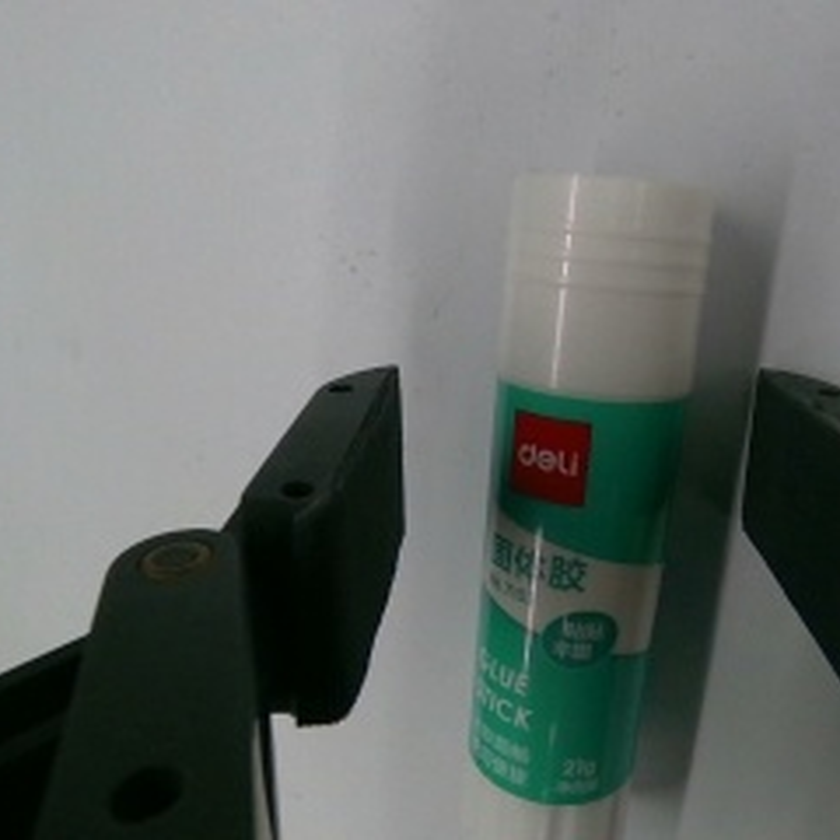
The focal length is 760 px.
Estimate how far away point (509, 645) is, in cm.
10.2
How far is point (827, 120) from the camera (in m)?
0.097
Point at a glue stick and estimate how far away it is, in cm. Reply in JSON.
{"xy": [607, 239], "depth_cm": 8.7}
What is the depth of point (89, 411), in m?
0.169
